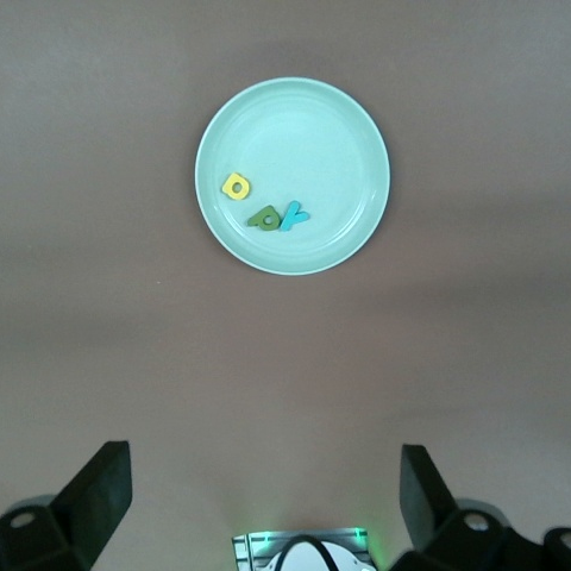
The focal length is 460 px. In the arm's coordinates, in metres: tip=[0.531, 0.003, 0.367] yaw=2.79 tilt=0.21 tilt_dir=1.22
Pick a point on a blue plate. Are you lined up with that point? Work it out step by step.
Blue plate: pixel (306, 148)
Going straight down, the gripper lands at: (286, 237)
Offset right in the image ~ 0.023 m
Offset up in the image ~ 0.094 m
Image right, in the arm's axes = (cos(yaw), sin(yaw)) = (cos(2.79), sin(2.79)) = (-0.939, 0.344)
Image up, in the arm's axes = (-sin(yaw), cos(yaw)) = (-0.344, -0.939)
Move = offset right * image right + offset up * image up = 0.023 * (-0.939, 0.344) + 0.094 * (-0.344, -0.939) = (-0.054, -0.080) m
Target = tip + move = (0.531, 0.003) + (-0.054, -0.080) = (0.477, -0.077) m
Distance to move = sqrt((-0.054)**2 + (-0.080)**2) = 0.097 m
Lined up (within 0.02 m)? 0.097 >= 0.02, so no
